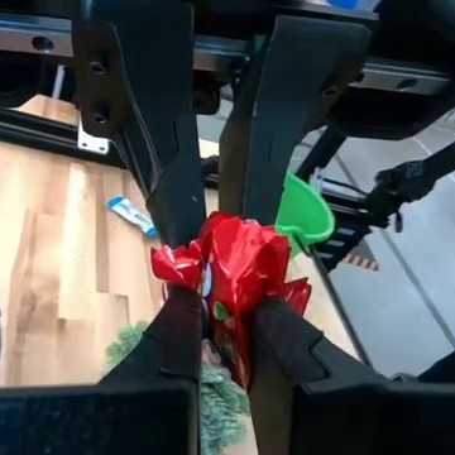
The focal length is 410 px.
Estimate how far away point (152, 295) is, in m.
0.56
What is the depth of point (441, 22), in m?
0.11
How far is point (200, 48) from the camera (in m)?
0.12
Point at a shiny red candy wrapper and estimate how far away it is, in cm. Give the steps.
Position in the image: (229, 264)
Edge pixels: (208, 312), (290, 251)
Span in pixels = √((290 − 208)² + (312 − 251)²) = 102 px
Physical span ≈ 2.5 cm
Distance from the camera = focal length × physical span / span in pixels = 410 × 2.5 / 102 = 10.0 cm
